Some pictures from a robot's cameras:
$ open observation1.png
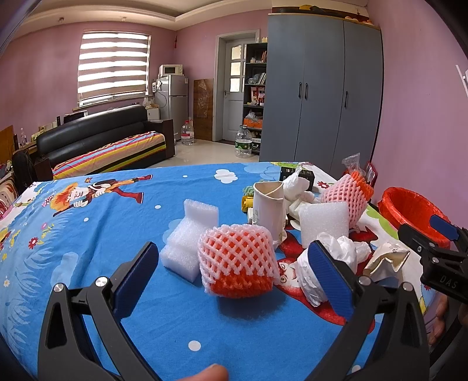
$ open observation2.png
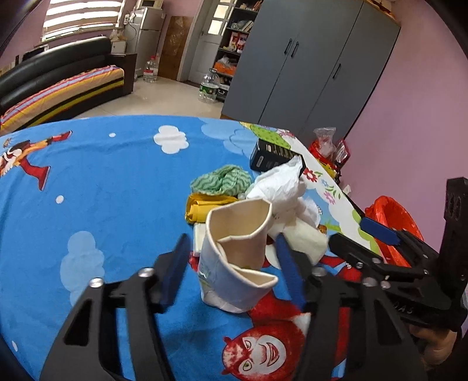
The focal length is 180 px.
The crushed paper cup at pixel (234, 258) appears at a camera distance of 10 cm.
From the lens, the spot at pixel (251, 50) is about 125 cm away.
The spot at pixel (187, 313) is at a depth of 12 cm.
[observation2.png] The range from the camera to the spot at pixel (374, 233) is 16 cm.
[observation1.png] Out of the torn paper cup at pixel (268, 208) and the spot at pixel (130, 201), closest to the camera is the torn paper cup at pixel (268, 208).
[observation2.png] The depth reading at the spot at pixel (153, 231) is 17 cm.
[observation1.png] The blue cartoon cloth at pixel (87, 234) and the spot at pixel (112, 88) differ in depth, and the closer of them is the blue cartoon cloth at pixel (87, 234).
